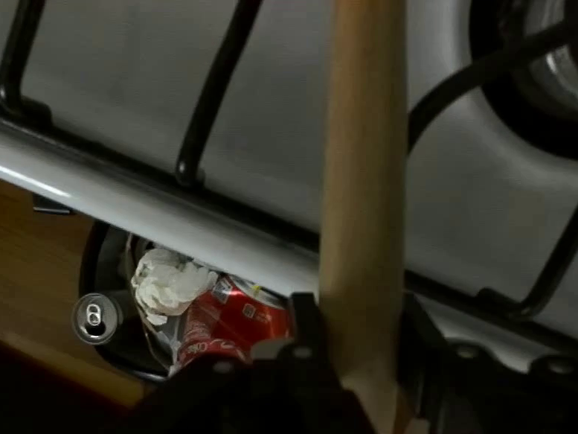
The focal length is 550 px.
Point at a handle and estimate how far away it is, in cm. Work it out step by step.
Location: (363, 187)
Edges: (321, 222), (404, 223)
Size in pixels = √((404 - 321)² + (223 - 222)²) = 83 px
Actual size ≈ 2.3 cm
Depth = focal length × actual size / size in pixels = 550 × 2.3 / 83 = 15.2 cm
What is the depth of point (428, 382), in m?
0.139
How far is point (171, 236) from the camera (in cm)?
19.6
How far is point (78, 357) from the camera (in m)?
1.309
